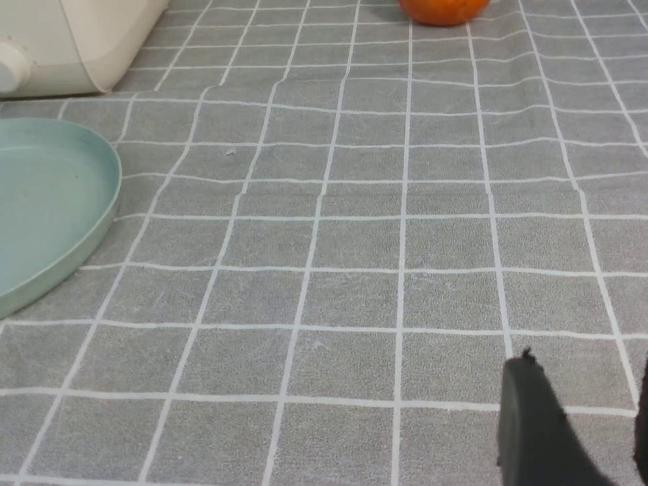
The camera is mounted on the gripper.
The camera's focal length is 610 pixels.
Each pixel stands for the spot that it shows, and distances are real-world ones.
* **distance from pixel (42, 315) to pixel (506, 325):** 22.9 cm.
* **farthest of pixel (609, 38) and pixel (568, 225):** Pixel (609, 38).
* **pixel (466, 42) → pixel (568, 225) length:** 24.2 cm.
* **Euclidean pixel (619, 295)–pixel (355, 340):** 13.0 cm.
* **depth of pixel (619, 295):** 29.1 cm.
* **pixel (42, 315)/pixel (466, 42) closer to camera:** Pixel (42, 315).
* **distance from camera to pixel (355, 340):** 28.5 cm.
* **viewer distance to pixel (506, 325):** 28.3 cm.
